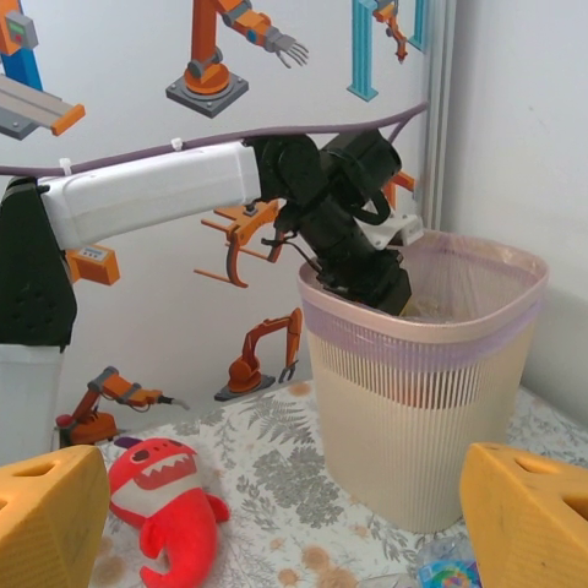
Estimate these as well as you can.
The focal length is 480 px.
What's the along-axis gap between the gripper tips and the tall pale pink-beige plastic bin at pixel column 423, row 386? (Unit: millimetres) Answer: 318mm more.
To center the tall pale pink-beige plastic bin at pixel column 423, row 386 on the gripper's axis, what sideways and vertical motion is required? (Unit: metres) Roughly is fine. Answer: Shift 0.14m right and 0.22m down.
